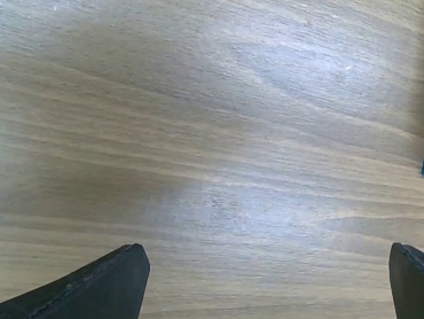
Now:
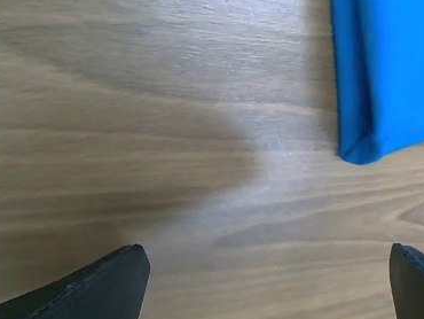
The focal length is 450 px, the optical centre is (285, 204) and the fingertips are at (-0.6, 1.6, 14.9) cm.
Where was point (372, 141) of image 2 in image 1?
out of view
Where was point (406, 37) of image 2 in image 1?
out of view
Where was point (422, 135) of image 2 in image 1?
out of view
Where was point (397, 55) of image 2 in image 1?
out of view
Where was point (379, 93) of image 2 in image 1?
out of view
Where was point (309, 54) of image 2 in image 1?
[413, 92]
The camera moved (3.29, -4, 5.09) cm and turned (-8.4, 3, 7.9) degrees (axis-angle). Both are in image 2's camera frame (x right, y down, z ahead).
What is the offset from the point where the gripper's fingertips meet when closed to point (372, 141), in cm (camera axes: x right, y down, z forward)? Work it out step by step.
Same point in image 1: out of view, so can't triangulate
Estimated depth ≈ 17.8 cm
Right of the camera = (x − centre x) × depth / focal length = (372 − 285) × 17.8 / 450 = 3.4 cm
Down from the camera = (y − centre y) × depth / focal length = (141 − 204) × 17.8 / 450 = -2.5 cm
Offset = (right, down, depth) − fingertips = (3.4, -2.5, 17.8) − (-0.6, 1.6, 14.9) = (4.0, -4.1, 2.9) cm
Would closing now pinch that exact spot? no
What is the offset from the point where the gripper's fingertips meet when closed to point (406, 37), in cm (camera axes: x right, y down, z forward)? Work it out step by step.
Same point in image 1: out of view, so can't triangulate
Estimated depth ≈ 16.3 cm
Right of the camera = (x − centre x) × depth / focal length = (406 − 285) × 16.3 / 450 = 4.4 cm
Down from the camera = (y − centre y) × depth / focal length = (37 − 204) × 16.3 / 450 = -6.0 cm
Offset = (right, down, depth) − fingertips = (4.4, -6.0, 16.3) − (-0.6, 1.6, 14.9) = (5.0, -7.6, 1.4) cm
Would closing now pinch that exact spot? no
